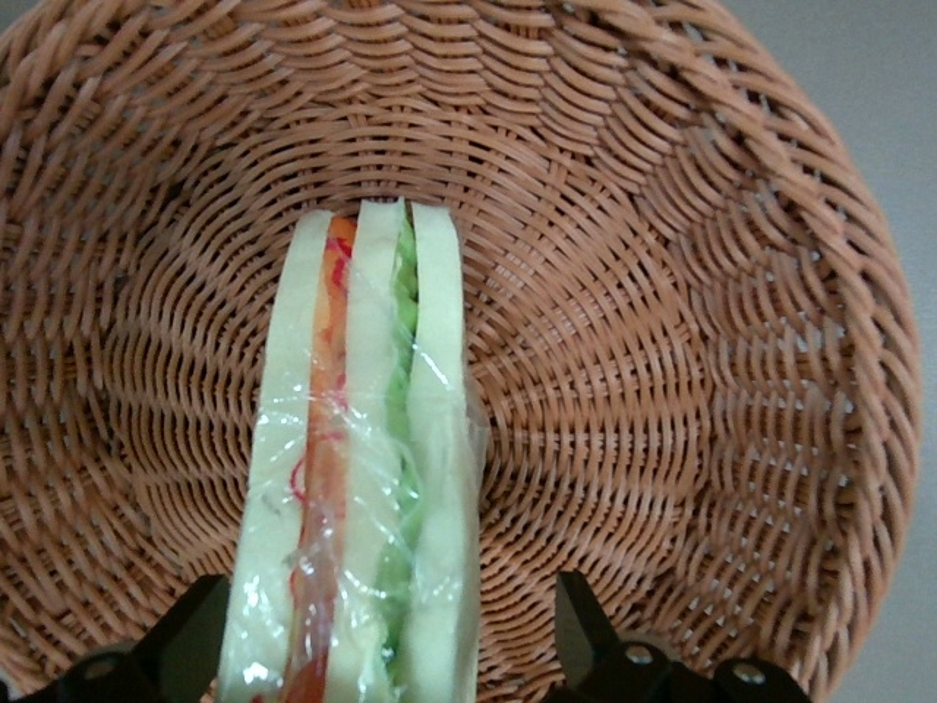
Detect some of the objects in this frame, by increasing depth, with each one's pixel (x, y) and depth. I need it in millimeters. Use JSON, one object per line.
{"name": "wrapped sandwich", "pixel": [356, 573], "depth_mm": 113}
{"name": "brown wicker basket", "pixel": [693, 336], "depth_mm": 184}

